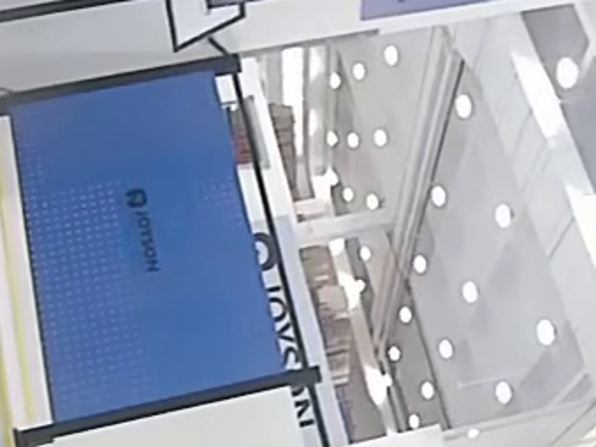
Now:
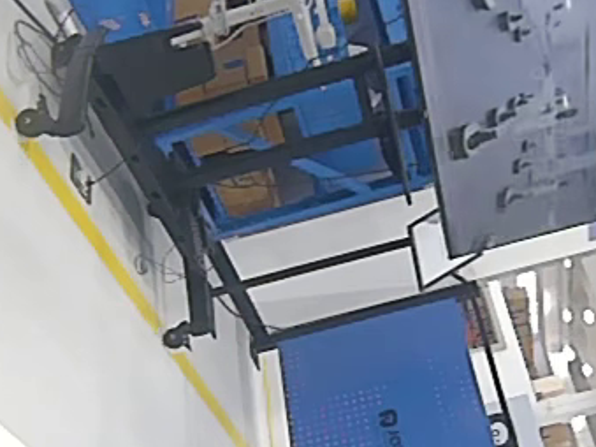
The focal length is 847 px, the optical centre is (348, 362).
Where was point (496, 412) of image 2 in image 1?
[251, 197]
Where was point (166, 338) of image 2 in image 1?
out of view
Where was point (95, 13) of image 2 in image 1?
out of view
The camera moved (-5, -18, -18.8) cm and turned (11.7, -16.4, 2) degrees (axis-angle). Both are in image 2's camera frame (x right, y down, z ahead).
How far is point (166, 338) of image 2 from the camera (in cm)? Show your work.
In image 1: out of view, so can't triangulate
Depth by eye: about 287.4 cm
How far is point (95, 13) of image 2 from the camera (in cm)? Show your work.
In image 1: out of view, so can't triangulate
Depth by eye: about 275.4 cm
